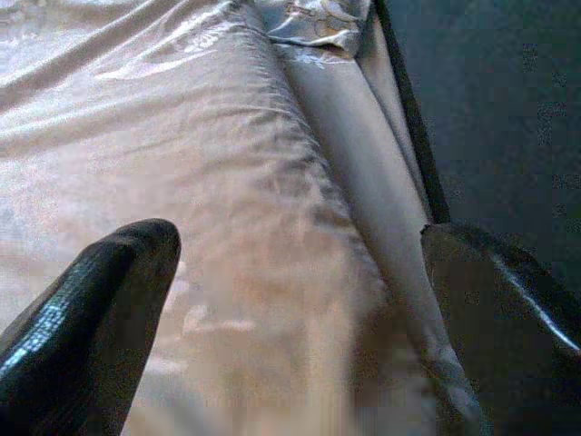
Question: Could you estimate how far the spot at pixel (x=359, y=162) is from the camera?
1) 79.4 centimetres 2) 8.9 centimetres 3) 38.3 centimetres 4) 18.5 centimetres
Answer: 3

Question: Along the viewing direction, how far away is the spot at pixel (x=205, y=133)?
1) 41.6 centimetres 2) 25.2 centimetres
Answer: 2

Question: Find the distance between the spot at pixel (x=23, y=20) and the spot at pixel (x=440, y=242).
1) 47.5 centimetres 2) 94.2 centimetres
Answer: 1

Question: Say whether the spot at pixel (x=478, y=333) is located less than 20 centimetres from the camera that shot this.
1) No 2) Yes
Answer: 2

Question: Please report the distance between the lens and the spot at pixel (x=440, y=242).
1) 16.1 centimetres 2) 27.3 centimetres 3) 9.4 centimetres 4) 5.6 centimetres
Answer: 3

Question: Give me the depth of the spot at pixel (x=243, y=395).
1) 8.4 centimetres 2) 4.8 centimetres 3) 2.7 centimetres 4) 14.8 centimetres
Answer: 4

Question: Work out how far the spot at pixel (x=23, y=20) is from the camera's viewpoint.
1) 37.8 centimetres 2) 11.8 centimetres 3) 21.1 centimetres 4) 67.7 centimetres
Answer: 1

